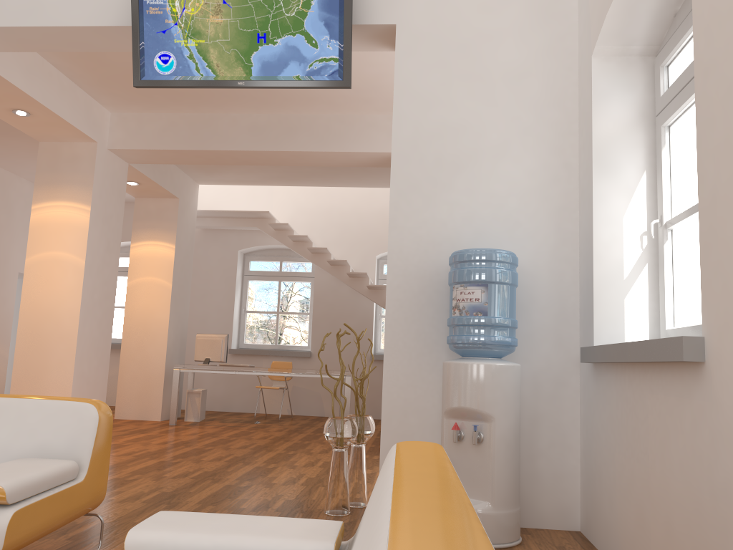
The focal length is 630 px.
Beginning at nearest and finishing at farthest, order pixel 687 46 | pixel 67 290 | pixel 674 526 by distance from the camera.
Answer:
pixel 674 526 < pixel 687 46 < pixel 67 290

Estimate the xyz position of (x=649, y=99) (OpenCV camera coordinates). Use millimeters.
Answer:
(1557, -962, 3490)

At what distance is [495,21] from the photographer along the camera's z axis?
13.0 ft

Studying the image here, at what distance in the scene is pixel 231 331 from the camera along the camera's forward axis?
10345mm

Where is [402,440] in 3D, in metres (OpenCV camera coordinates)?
(0.21, 0.95, 3.64)

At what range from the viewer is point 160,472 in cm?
472

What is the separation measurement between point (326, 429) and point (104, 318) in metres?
4.02

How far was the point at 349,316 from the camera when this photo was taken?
10217 mm

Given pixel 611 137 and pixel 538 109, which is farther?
pixel 538 109

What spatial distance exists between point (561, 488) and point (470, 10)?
2912 millimetres

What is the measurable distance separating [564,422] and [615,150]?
5.04ft

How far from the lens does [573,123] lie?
382 centimetres

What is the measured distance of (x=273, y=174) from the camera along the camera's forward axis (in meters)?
8.77

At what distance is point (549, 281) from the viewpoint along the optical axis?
12.1 ft

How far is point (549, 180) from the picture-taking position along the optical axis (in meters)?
3.78

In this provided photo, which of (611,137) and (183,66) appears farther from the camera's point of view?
(183,66)

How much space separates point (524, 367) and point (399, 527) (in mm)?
2952

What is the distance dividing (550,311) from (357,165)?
372 centimetres

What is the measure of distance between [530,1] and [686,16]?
110 centimetres

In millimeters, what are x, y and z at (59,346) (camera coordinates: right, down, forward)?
(-3022, 700, 6240)

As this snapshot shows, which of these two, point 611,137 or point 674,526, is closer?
point 674,526

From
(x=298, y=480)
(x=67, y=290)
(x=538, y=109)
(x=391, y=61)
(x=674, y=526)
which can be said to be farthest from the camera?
(x=67, y=290)

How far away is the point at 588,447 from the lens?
3.39 meters
